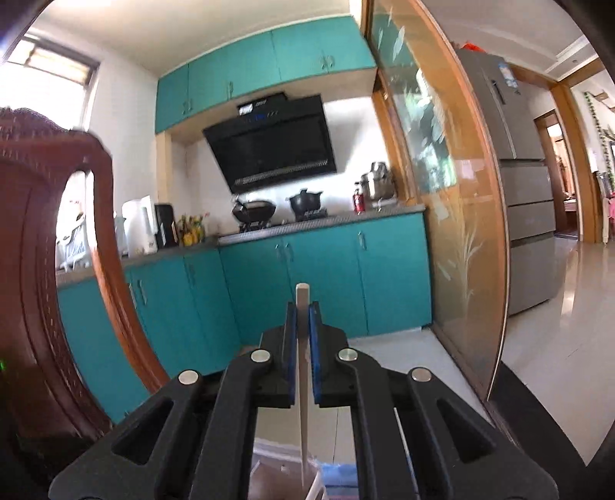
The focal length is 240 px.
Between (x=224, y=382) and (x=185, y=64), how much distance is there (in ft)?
7.75

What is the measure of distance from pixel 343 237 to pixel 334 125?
41.54 inches

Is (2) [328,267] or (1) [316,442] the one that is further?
(2) [328,267]

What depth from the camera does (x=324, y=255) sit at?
1.34 metres

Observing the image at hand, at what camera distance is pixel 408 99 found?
1.04 meters

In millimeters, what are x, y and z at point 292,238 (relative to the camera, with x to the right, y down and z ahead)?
(-69, -62, 1359)

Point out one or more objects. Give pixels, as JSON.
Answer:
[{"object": "pale flat chopstick-like stick", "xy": [303, 334]}, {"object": "grey refrigerator", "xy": [519, 154]}, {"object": "clear plastic container", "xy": [284, 473]}]

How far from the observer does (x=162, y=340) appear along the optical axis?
0.81 metres

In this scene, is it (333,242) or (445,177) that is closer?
(445,177)

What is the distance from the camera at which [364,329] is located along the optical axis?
53.65 inches

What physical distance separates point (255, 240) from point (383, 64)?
1479mm

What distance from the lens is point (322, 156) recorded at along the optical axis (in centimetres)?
166.6

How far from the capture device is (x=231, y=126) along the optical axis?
4.881 feet

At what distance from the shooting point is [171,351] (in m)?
0.84

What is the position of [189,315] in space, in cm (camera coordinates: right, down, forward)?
(-56.6, 32.4, 104.1)

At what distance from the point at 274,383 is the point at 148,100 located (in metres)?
2.28

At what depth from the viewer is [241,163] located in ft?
5.58

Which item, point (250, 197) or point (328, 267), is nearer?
point (328, 267)
